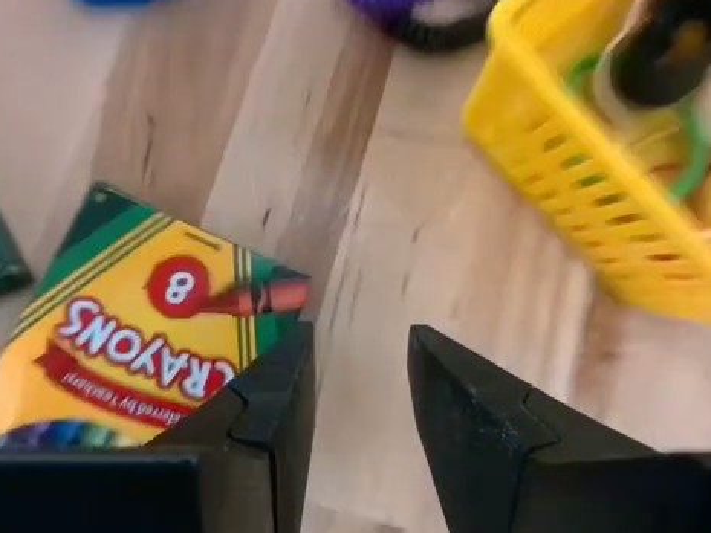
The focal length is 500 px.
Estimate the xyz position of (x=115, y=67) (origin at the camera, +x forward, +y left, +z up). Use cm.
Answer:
(15.2, 7.7, 6.4)

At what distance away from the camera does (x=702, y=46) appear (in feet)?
0.553

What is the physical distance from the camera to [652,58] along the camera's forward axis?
6.56 inches

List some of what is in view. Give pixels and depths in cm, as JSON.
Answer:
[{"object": "crayon box", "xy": [146, 339], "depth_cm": 13.2}]

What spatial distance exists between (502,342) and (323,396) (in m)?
0.062

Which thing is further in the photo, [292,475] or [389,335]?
[389,335]

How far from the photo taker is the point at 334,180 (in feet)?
0.533

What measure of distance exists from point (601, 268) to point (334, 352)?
9.4 cm

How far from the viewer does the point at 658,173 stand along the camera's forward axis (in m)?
0.179

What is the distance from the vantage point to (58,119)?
0.146 meters

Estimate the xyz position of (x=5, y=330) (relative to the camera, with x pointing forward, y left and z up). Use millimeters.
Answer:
(134, 101, -19)

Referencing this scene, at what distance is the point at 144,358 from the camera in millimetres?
131

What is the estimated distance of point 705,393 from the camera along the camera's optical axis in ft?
0.591

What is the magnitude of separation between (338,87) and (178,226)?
2.87 inches

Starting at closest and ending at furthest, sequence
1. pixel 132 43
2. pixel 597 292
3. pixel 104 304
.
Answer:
pixel 104 304, pixel 132 43, pixel 597 292

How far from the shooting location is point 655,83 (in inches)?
6.64

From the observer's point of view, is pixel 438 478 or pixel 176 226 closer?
pixel 438 478

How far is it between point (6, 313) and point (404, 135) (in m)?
0.136
